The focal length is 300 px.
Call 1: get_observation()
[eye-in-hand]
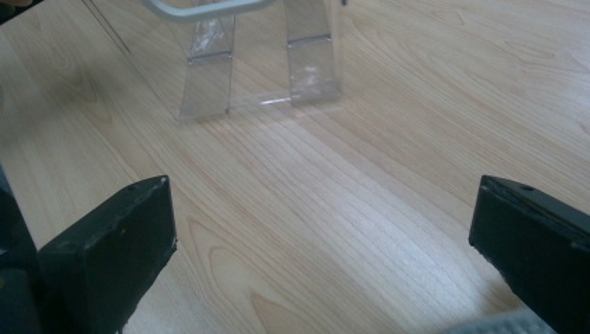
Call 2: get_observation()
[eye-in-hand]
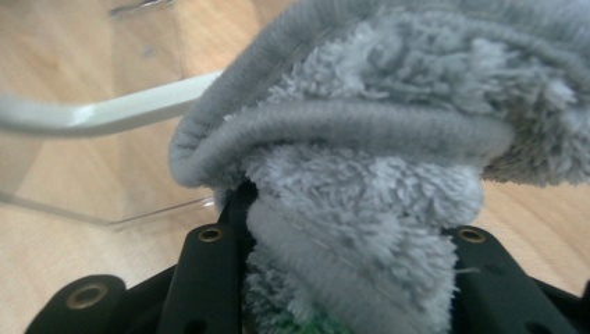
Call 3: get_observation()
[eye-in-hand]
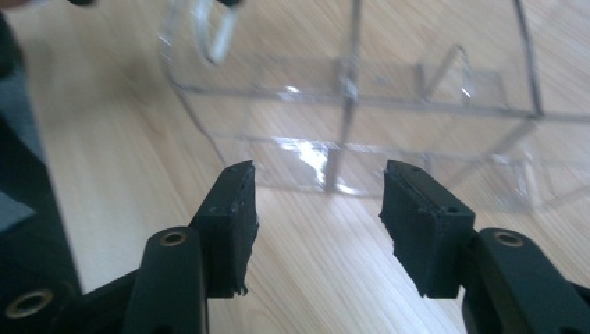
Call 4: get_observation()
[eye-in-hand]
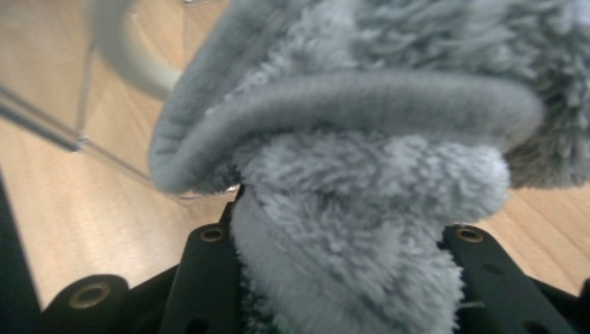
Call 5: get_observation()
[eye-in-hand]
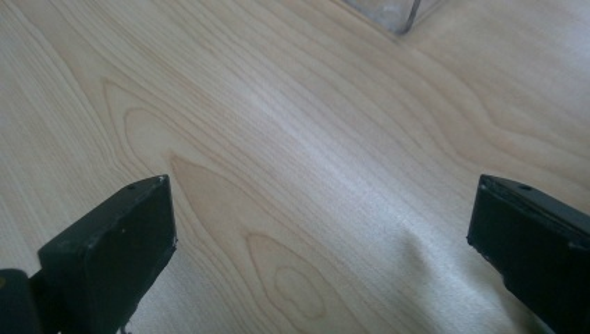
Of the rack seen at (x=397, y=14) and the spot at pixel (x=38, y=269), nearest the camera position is the spot at pixel (x=38, y=269).
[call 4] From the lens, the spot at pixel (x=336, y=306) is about 6 cm away.
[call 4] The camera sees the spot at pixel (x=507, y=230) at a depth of 15 cm.
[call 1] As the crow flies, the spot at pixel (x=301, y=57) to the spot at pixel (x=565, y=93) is 21 cm.
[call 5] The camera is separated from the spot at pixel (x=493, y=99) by 15 cm.
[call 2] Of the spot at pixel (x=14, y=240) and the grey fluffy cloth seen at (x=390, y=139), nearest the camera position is the grey fluffy cloth seen at (x=390, y=139).
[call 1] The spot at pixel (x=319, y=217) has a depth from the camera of 20 cm.
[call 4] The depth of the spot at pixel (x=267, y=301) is 7 cm.
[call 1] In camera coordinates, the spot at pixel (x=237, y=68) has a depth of 29 cm.
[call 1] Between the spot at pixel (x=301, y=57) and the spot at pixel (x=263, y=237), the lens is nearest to the spot at pixel (x=263, y=237).
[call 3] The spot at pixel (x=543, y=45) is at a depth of 31 cm.
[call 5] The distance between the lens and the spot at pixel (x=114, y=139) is 16 cm.
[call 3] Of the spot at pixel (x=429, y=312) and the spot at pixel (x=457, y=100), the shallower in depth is the spot at pixel (x=429, y=312).
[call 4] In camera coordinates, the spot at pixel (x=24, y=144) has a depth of 19 cm.
